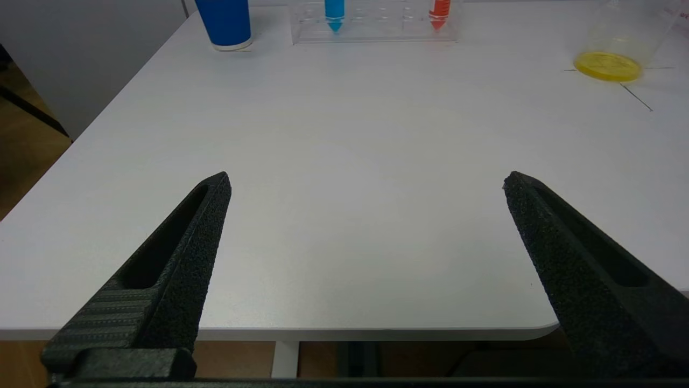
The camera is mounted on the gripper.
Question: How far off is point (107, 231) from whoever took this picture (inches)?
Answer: 11.7 in

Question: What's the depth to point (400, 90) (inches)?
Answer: 17.1 in

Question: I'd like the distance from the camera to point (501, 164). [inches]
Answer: 13.4 in

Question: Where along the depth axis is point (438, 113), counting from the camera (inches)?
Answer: 15.7 in

